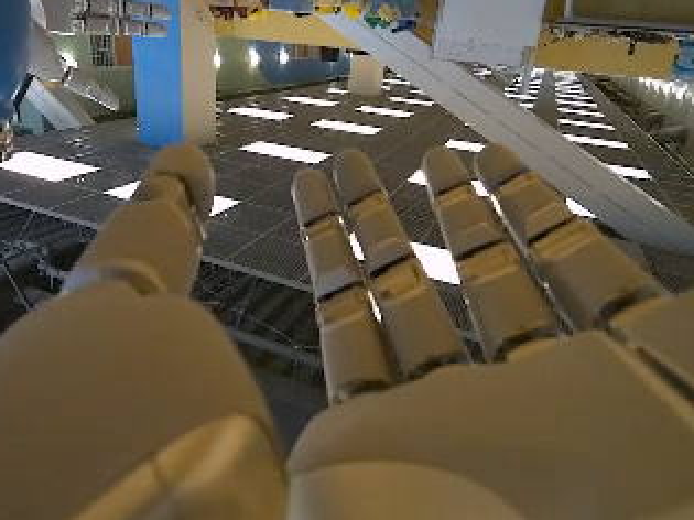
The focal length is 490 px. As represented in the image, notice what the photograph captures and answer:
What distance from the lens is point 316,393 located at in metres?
3.63

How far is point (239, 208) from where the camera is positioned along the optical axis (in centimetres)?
445.3

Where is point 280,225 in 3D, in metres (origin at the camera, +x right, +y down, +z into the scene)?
(-0.580, -0.274, 4.154)

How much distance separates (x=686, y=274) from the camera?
407.9 centimetres

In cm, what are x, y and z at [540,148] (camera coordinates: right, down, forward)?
(188.3, -101.3, 491.5)

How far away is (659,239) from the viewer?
14.862 feet

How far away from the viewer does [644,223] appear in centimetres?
459.4

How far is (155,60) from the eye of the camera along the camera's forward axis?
608.9cm

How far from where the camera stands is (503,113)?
16.185 feet

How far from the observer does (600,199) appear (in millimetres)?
4783

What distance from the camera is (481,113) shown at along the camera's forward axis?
16.546ft
